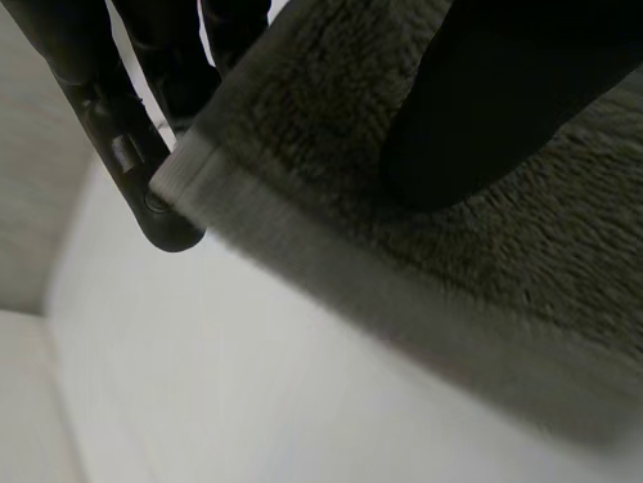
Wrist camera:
Query: Is the point at (284, 450) at less than 20 inches from the camera?
Result: yes
Query: How much further away from here is the point at (35, 153) than the point at (162, 403)?
Result: about 10.4 inches
Query: Depth reading at the point at (37, 285)?
Result: about 26.6 inches
Query: closer one? the point at (345, 456) / the point at (264, 304)
Result: the point at (345, 456)
Query: Please tell me the depth of the point at (14, 165) as seen from the camera.
Result: about 24.3 inches
